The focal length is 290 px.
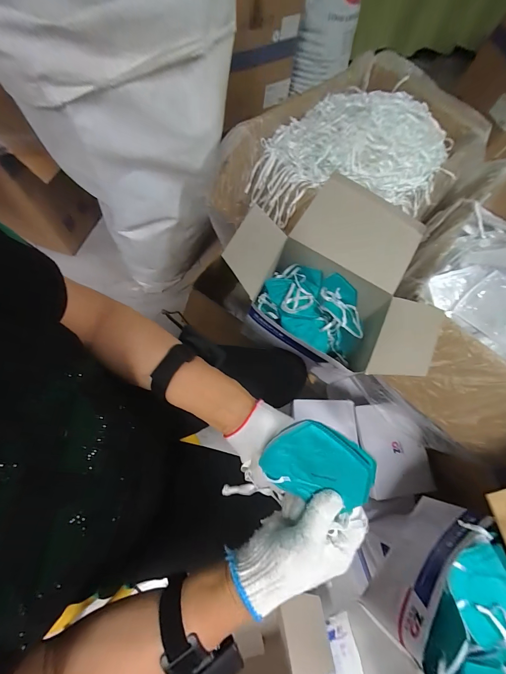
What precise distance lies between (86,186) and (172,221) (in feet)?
0.768

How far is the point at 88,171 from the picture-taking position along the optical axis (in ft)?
2.277

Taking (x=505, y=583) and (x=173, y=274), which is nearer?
(x=505, y=583)

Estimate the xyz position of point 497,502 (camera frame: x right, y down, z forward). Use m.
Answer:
(0.418, 0.284, 0.503)

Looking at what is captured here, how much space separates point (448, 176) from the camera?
788 mm

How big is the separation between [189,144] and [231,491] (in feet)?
2.526

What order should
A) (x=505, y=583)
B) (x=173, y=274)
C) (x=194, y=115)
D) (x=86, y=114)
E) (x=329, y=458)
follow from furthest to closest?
(x=173, y=274) > (x=194, y=115) > (x=86, y=114) > (x=505, y=583) > (x=329, y=458)

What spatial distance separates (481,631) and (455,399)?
0.388 m

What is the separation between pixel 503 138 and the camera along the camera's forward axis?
158.1 centimetres

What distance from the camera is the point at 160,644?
0.271 meters

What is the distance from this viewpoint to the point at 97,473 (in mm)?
423

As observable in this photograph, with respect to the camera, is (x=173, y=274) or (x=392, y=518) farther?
(x=173, y=274)

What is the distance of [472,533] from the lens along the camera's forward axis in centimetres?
50.8

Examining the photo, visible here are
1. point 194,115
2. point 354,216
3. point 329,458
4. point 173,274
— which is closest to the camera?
point 329,458

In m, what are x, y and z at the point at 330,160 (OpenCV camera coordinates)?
(0.183, -0.413, 0.689)

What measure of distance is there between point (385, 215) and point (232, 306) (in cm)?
56.9

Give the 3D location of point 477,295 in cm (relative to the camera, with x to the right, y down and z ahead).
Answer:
(52.3, -9.6, 68.6)

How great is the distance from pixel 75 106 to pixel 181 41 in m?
0.252

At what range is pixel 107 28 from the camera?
1.726 ft

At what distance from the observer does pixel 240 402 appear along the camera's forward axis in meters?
0.336

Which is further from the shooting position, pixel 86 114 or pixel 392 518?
pixel 392 518

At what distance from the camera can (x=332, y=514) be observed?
0.938ft

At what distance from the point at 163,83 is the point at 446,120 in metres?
0.768
